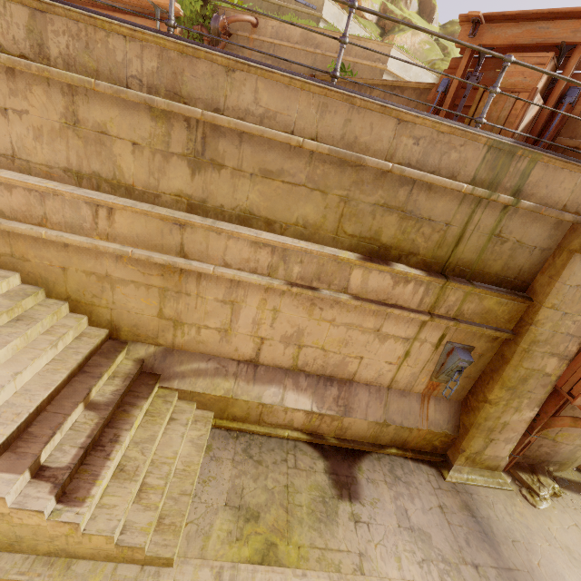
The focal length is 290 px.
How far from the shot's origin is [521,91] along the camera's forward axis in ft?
14.9

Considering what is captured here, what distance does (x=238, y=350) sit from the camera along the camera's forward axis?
5492 mm

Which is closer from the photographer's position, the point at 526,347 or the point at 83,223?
the point at 83,223

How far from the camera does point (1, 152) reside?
4121mm

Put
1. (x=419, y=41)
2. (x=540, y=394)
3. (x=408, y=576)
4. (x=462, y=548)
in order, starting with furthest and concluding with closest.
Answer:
(x=419, y=41), (x=540, y=394), (x=462, y=548), (x=408, y=576)

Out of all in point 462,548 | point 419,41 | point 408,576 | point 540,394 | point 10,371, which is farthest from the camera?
point 419,41

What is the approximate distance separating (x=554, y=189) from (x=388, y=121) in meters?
2.82

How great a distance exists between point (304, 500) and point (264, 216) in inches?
187

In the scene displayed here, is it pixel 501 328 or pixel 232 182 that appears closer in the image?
pixel 232 182

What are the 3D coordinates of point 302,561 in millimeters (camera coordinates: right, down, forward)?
(175, 3873, 4152)

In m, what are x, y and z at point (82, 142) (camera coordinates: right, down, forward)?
(-2.93, -2.09, 4.08)

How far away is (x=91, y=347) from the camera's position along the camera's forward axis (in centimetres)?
478

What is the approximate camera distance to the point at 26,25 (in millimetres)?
3520

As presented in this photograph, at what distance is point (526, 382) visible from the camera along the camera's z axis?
17.5 ft

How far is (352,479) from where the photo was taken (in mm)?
5410

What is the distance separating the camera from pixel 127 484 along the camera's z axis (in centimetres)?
386

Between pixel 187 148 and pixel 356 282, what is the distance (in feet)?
10.8

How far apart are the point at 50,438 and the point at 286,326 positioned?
3.54 meters

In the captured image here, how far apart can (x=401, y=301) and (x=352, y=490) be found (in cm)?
351

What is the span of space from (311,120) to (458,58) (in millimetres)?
4280

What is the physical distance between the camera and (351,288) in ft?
16.2

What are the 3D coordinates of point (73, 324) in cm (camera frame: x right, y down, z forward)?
(-362, 57, 483)

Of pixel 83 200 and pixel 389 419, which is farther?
pixel 389 419
